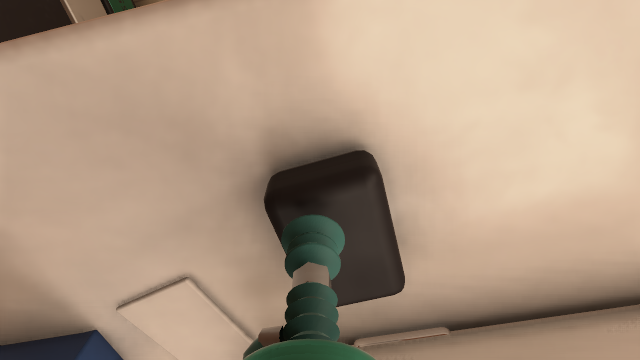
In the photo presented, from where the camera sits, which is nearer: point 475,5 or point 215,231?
point 475,5

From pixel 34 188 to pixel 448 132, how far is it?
0.699 feet

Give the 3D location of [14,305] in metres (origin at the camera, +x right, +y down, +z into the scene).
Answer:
(-0.202, 0.083, 0.206)

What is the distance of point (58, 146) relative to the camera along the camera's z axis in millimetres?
151

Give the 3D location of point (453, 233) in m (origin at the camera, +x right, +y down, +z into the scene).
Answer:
(0.077, 0.031, 0.181)

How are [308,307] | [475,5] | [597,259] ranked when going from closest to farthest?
[308,307], [475,5], [597,259]

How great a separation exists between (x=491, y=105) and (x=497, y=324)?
0.164 metres

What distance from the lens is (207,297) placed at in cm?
20.1

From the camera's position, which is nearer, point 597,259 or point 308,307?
point 308,307

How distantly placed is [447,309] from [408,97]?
0.499 feet

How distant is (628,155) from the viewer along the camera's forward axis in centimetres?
15.8

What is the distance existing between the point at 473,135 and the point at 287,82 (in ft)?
0.304

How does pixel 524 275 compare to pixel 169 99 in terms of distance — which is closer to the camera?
pixel 169 99

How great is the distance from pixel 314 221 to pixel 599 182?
0.522 ft

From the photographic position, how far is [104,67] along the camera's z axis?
0.134m

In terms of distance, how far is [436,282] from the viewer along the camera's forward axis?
200 millimetres

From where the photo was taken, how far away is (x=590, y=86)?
14.1 centimetres

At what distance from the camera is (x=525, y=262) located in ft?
0.633

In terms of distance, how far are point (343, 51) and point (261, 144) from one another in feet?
0.188

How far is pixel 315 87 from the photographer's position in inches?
5.49

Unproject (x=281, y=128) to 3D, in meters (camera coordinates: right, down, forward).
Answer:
(-0.018, -0.025, 0.148)

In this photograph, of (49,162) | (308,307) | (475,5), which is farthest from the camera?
(49,162)

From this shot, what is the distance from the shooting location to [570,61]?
5.33 inches
